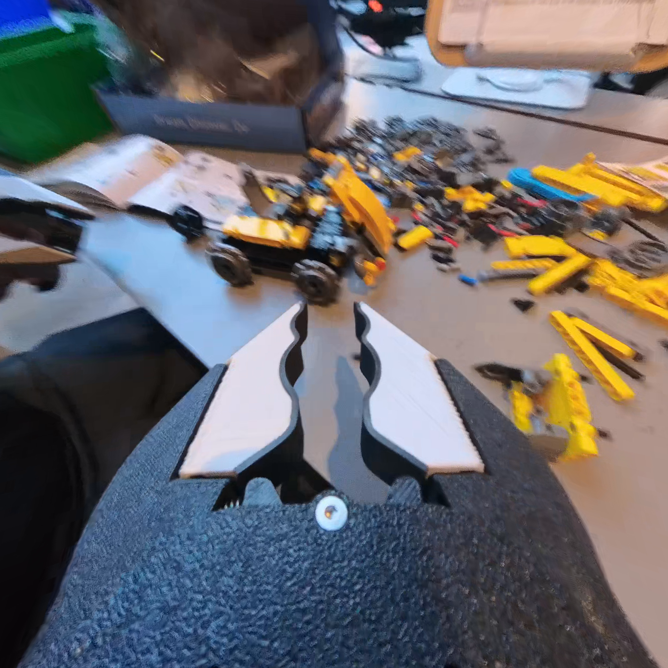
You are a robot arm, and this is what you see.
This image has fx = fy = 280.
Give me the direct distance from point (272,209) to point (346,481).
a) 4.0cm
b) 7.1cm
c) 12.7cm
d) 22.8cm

d

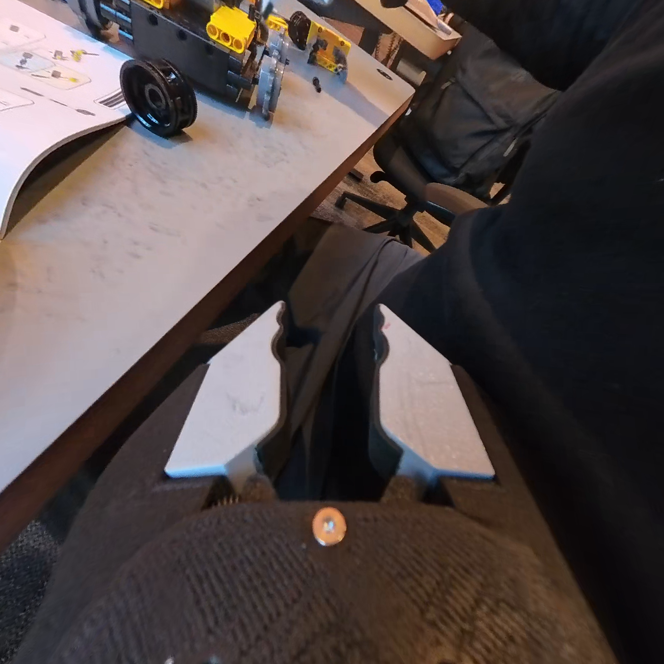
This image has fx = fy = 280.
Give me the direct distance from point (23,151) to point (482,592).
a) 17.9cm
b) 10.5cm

a

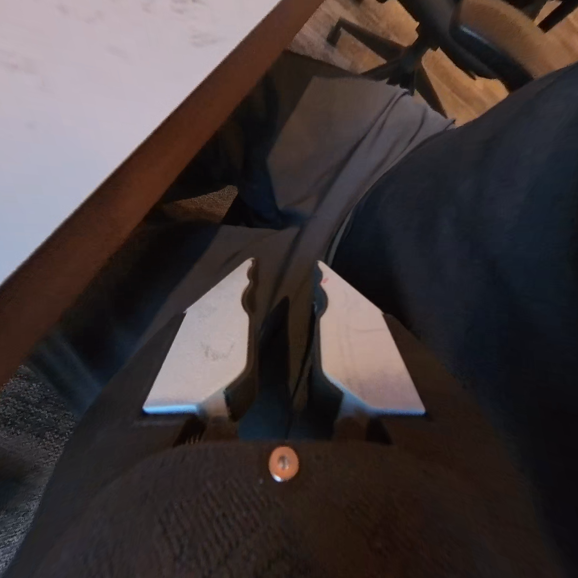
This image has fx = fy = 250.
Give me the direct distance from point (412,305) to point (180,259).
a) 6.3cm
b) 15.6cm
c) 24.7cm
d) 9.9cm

b

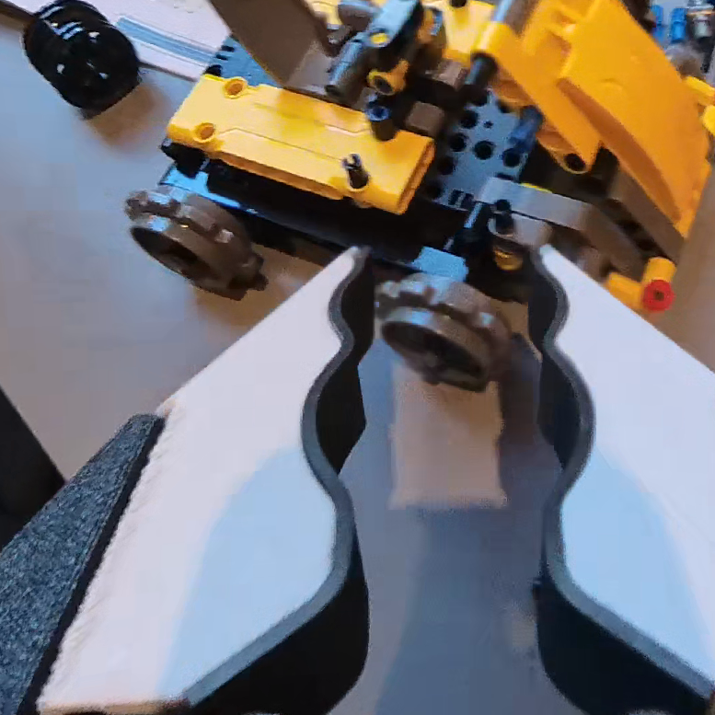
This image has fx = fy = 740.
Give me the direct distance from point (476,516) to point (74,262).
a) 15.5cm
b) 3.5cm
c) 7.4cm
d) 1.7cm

a

